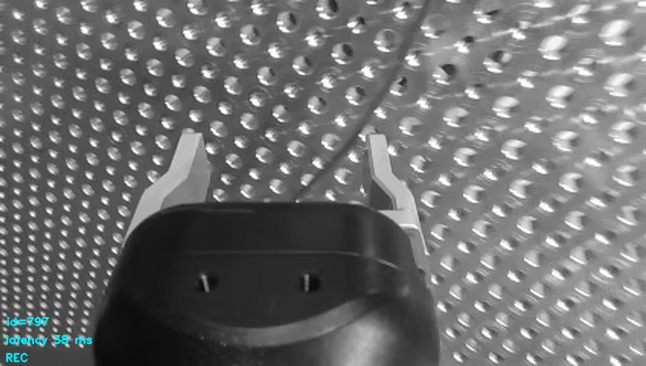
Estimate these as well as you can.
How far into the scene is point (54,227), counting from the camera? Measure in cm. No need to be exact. About 34cm from the camera.
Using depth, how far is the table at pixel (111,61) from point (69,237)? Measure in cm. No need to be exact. I get 16cm.
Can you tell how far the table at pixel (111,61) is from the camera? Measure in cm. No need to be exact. 25cm, roughly.
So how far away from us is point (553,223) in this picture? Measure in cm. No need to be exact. The camera is 21cm from point (553,223).
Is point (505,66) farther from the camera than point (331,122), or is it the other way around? I think point (331,122).
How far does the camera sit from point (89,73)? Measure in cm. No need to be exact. Its depth is about 26cm.
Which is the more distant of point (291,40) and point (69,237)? Point (69,237).
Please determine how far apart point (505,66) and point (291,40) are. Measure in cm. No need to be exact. Roughly 9cm in a straight line.
